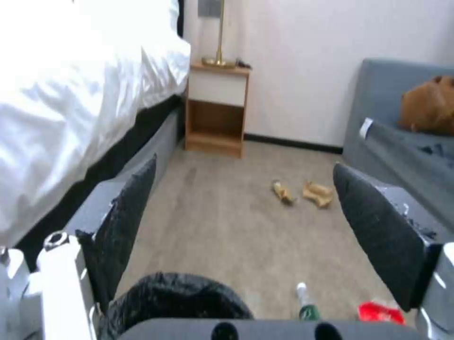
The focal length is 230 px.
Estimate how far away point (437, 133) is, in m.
1.27
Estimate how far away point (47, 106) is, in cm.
43.0
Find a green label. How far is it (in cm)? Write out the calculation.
Pixel: (309, 312)
Opposite edges: (299, 312), (318, 312)
Apparent size = 318 - 299 = 19 px
Real size ~ 5.2 cm
Depth = focal length * real size / apparent size = 230 * 5.2 / 19 = 62.9 cm
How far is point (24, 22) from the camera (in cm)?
46.1
